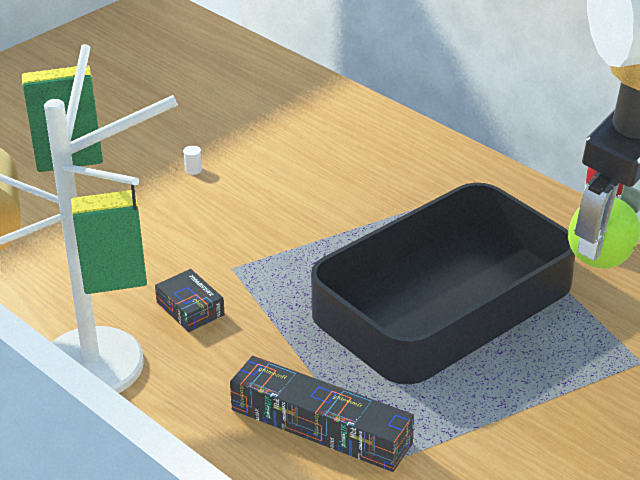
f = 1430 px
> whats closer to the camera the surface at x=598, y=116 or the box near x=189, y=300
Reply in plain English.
the box near x=189, y=300
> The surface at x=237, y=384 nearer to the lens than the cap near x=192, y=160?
yes
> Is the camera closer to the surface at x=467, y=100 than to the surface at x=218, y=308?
no
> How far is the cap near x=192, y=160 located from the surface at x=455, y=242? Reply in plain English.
Looks like 0.4 m.
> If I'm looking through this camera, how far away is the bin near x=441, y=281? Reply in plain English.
Roughly 1.6 m.
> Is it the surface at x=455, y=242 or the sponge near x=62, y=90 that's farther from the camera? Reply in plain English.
My answer is the surface at x=455, y=242.
